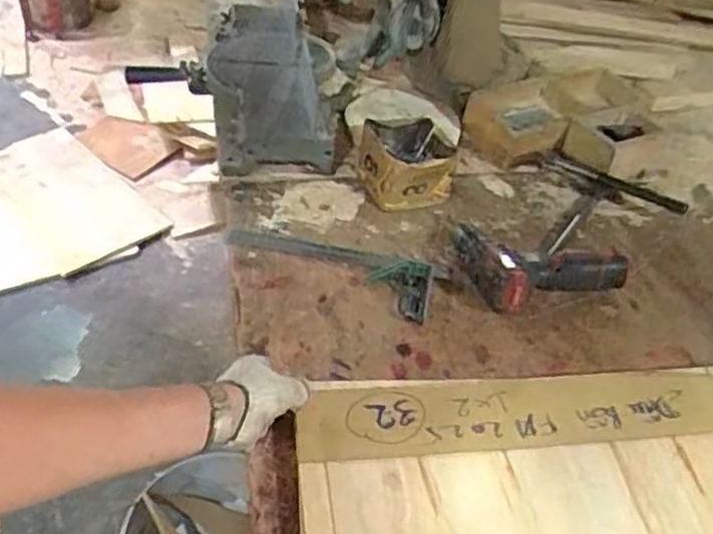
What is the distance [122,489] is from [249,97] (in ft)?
2.732

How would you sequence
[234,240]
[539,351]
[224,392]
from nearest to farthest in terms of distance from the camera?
[224,392], [539,351], [234,240]

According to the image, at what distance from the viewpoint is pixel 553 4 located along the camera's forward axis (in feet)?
4.067

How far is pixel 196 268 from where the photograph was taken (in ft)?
6.114

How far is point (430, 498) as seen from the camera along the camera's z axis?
2.205 ft

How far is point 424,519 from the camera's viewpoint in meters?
0.656

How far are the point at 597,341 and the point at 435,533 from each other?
32.3 cm

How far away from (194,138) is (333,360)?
1423 mm

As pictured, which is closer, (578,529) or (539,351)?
(578,529)

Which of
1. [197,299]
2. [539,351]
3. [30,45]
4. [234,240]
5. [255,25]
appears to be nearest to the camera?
[539,351]

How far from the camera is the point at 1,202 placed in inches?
77.55

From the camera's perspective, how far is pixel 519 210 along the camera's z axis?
100.6cm

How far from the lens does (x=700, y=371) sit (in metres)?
0.785

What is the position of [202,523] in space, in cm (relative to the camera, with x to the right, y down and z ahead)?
(-26.3, 43.8, 124.6)

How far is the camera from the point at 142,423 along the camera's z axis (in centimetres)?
54.5

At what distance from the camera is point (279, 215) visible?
981mm

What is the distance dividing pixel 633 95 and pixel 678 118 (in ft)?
0.262

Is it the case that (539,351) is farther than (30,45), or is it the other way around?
(30,45)

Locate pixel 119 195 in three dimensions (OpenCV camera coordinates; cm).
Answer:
(-64.6, -19.4, 199.7)

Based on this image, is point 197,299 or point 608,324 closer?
point 608,324

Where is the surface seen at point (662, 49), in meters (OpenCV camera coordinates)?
(0.507, -0.360, 1.213)

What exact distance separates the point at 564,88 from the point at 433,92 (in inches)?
8.50

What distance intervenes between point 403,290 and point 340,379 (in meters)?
0.155
